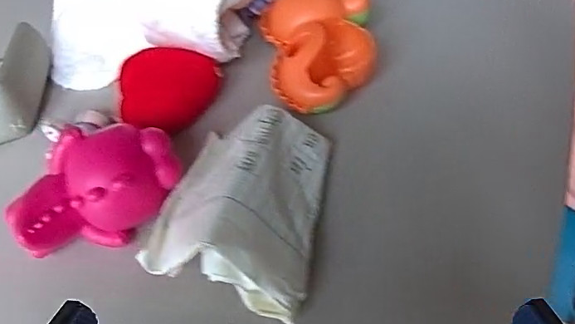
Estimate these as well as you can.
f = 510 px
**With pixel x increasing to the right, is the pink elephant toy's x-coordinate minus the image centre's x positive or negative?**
negative

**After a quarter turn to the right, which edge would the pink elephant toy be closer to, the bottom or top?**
top

